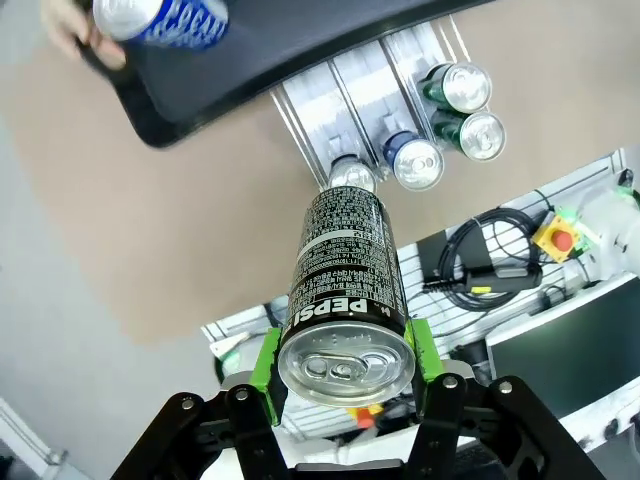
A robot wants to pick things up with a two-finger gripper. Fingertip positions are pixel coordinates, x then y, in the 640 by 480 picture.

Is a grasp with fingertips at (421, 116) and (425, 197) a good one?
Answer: Yes

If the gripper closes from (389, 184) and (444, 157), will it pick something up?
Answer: Yes

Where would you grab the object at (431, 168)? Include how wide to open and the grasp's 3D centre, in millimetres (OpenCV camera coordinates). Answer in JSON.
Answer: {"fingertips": [[389, 184], [434, 132]], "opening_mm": 75, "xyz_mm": [100, -92, 373]}

